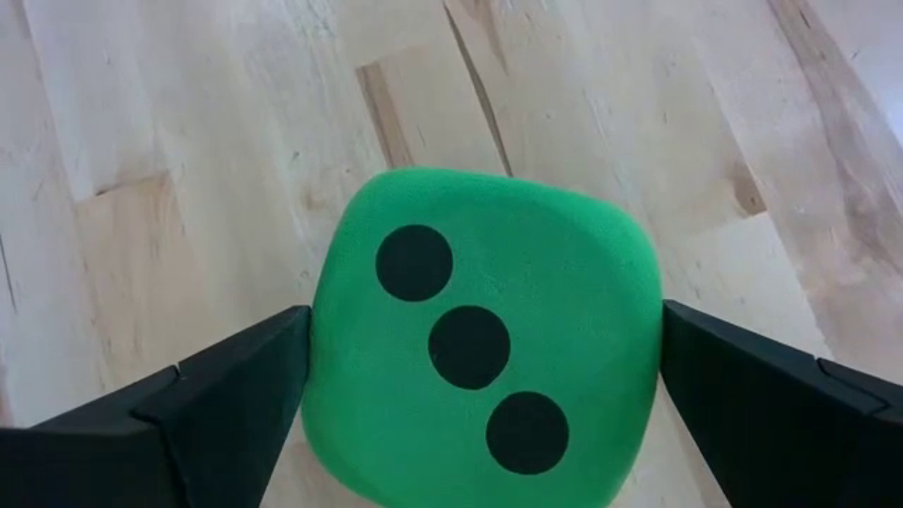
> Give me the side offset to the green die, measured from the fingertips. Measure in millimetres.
Left 4 mm
